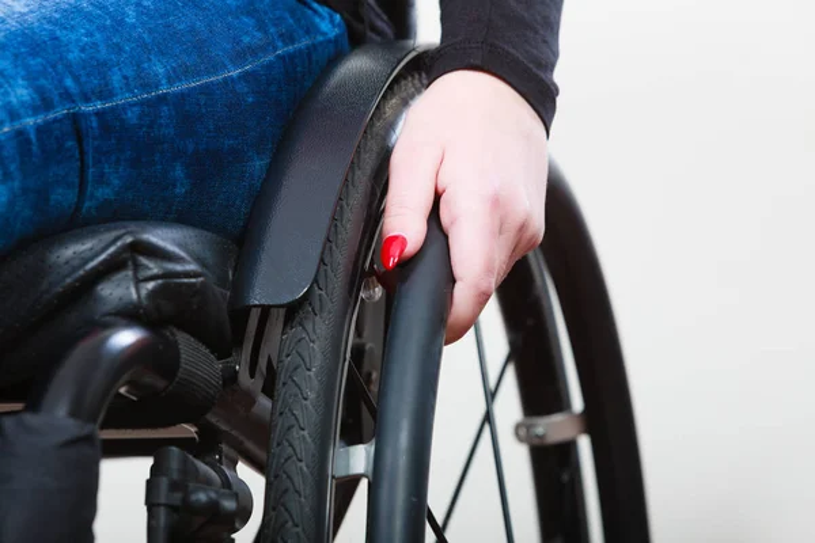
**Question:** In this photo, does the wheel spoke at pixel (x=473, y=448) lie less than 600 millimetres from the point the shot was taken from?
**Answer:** no

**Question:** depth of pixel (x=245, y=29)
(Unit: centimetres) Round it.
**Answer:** 61

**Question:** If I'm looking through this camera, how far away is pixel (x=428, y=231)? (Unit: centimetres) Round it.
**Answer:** 58

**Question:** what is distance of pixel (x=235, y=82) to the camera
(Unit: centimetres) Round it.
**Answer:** 59

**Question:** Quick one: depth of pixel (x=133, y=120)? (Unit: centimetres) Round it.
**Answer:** 55

